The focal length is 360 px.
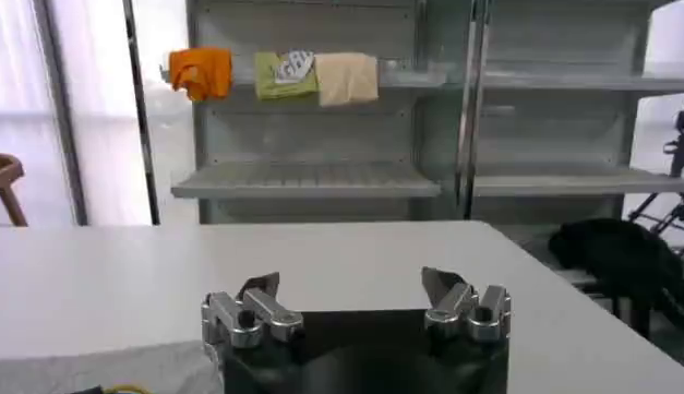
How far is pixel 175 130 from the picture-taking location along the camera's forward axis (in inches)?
60.13

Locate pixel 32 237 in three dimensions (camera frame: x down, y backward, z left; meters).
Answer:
(0.067, -0.597, 0.515)

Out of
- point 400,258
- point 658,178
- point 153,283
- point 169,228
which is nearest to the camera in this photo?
point 153,283

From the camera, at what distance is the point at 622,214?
1703mm

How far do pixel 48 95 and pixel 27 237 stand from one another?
1482 millimetres

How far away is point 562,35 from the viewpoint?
1502 mm

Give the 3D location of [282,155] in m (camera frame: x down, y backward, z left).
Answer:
(-0.177, -1.558, 0.257)

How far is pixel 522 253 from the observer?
0.562 metres

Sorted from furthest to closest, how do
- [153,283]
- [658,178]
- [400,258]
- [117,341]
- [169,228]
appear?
[658,178]
[169,228]
[400,258]
[153,283]
[117,341]

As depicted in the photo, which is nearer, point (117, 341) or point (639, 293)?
point (117, 341)

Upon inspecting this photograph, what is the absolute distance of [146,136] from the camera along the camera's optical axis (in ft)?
3.405

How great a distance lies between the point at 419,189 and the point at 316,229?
66.5 centimetres

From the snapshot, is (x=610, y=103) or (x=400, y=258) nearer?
(x=400, y=258)

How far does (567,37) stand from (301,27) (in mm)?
1113

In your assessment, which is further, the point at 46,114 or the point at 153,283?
the point at 46,114

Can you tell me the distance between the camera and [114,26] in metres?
1.612

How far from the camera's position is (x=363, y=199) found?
1.597 meters

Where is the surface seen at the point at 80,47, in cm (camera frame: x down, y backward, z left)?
(-67.3, -163.2, 118.0)

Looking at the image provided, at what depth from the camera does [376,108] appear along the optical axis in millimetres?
1529

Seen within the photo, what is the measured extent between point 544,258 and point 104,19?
218.2 cm

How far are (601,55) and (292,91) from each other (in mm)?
1366

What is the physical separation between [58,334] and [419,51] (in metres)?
1.476

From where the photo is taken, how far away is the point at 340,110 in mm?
1524
